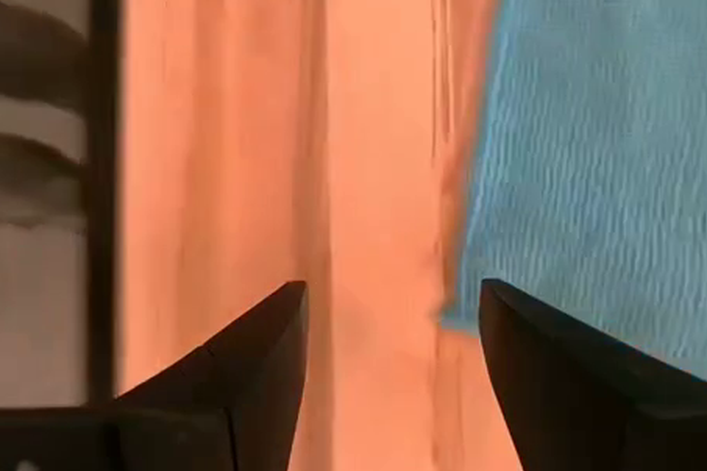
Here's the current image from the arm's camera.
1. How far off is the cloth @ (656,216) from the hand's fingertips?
roughly 8.1 cm
